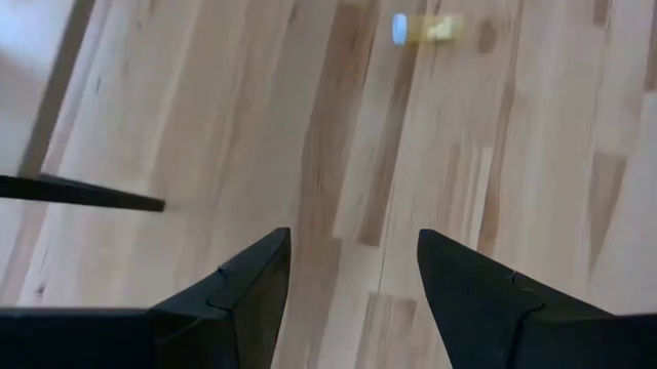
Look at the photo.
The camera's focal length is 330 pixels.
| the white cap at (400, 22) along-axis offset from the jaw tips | 25.8 centimetres |
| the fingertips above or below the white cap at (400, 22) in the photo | Below |
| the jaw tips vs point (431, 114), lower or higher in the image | Lower |
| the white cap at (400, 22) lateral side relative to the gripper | Right |
